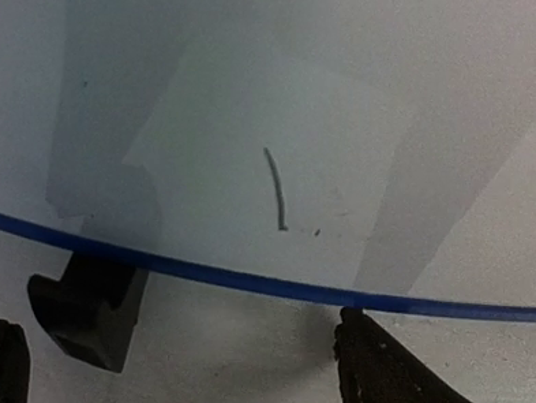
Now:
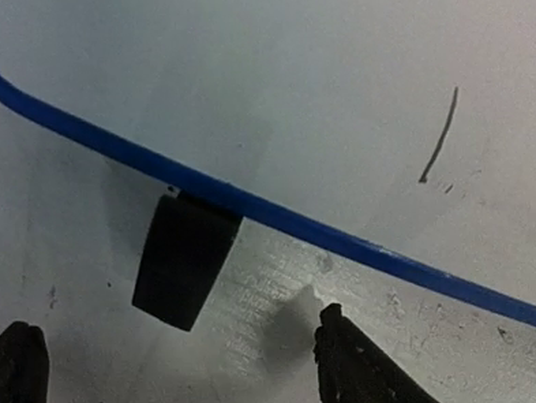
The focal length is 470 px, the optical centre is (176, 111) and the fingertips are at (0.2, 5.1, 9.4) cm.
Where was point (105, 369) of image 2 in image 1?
out of view
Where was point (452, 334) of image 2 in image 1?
[430, 336]
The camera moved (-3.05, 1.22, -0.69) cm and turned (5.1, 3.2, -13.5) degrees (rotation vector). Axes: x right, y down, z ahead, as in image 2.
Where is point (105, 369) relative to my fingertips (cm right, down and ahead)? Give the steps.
Match in image 1: out of view, so can't triangulate
Depth ≈ 9.8 cm
Right of the camera ≈ -1.7 cm
Down from the camera ≈ 6.0 cm
Offset = (right, down, depth) - fingertips = (-1.7, 6.0, 9.8) - (0.2, 5.1, 9.4) = (-1.9, 0.9, 0.4) cm
If I closed now, would that point be between the fingertips? yes
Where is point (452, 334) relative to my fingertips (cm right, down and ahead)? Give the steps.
Match in image 1: (430, 336)
Lens distortion: too large to triangulate
Depth ≈ 9.7 cm
Right of the camera ≈ 7.1 cm
Down from the camera ≈ 5.7 cm
Offset = (right, down, depth) - fingertips = (7.1, 5.7, 9.7) - (0.2, 5.1, 9.4) = (6.9, 0.6, 0.3) cm
If I closed now, would that point be between the fingertips? no
